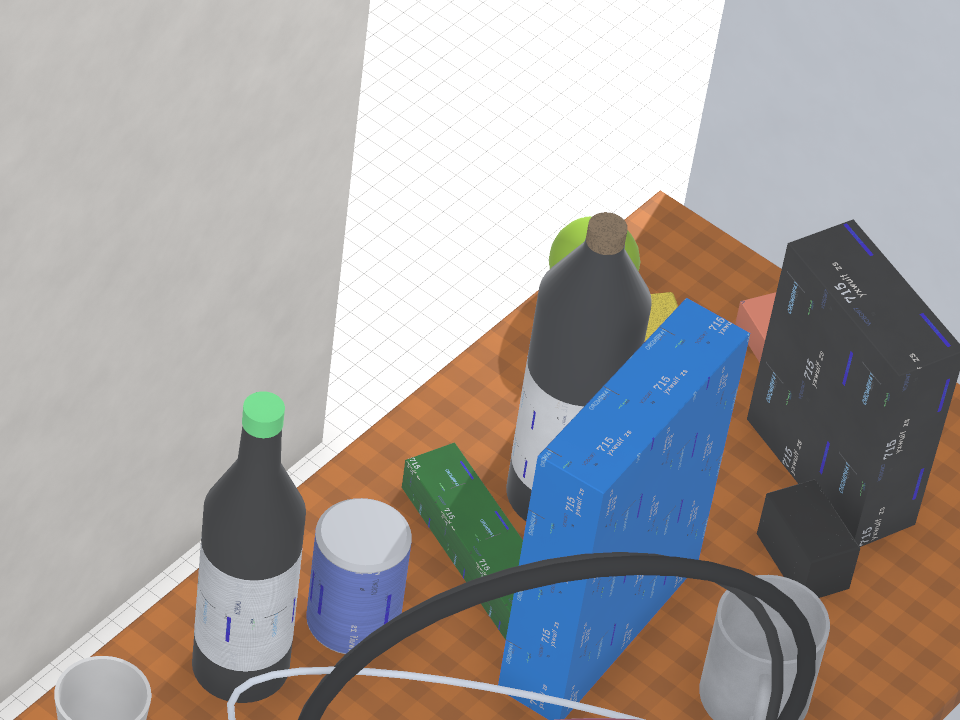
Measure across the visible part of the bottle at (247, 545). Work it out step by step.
Real span ~ 7.4 cm
Opposite edges: (201, 542), (301, 550)
Span in the image = sqrt((301 - 201)**2 + (550 - 542)**2) = 100 px
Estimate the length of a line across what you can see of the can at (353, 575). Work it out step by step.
Real span ~ 7.3 cm
Opposite edges: (311, 571), (405, 581)
Span in the image = sqrt((405 - 311)**2 + (581 - 571)**2) = 95 px
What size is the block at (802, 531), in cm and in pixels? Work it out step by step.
Real span ~ 9.6 cm
Opposite edges: (776, 490), (840, 591)
Span in the image = sqrt((840 - 776)**2 + (591 - 490)**2) = 120 px
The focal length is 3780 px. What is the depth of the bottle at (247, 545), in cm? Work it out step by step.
Depth = focal length * real span / span in the image = 3780 * 7.4 / 100 = 279.7 cm
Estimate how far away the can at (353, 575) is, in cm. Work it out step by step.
Depth = focal length * real span / span in the image = 3780 * 7.3 / 95 = 290.5 cm
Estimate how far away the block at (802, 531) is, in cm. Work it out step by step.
Depth = focal length * real span / span in the image = 3780 * 9.6 / 120 = 302.4 cm
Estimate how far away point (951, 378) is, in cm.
296.4
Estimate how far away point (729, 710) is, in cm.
292.2
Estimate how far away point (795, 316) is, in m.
3.032
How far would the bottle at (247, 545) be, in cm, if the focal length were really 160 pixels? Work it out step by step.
Depth = focal length * real span / span in the image = 160 * 7.4 / 100 = 11.8 cm
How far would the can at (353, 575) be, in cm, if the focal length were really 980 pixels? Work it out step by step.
Depth = focal length * real span / span in the image = 980 * 7.3 / 95 = 75.3 cm
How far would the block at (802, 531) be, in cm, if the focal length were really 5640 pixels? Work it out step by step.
Depth = focal length * real span / span in the image = 5640 * 9.6 / 120 = 451.2 cm
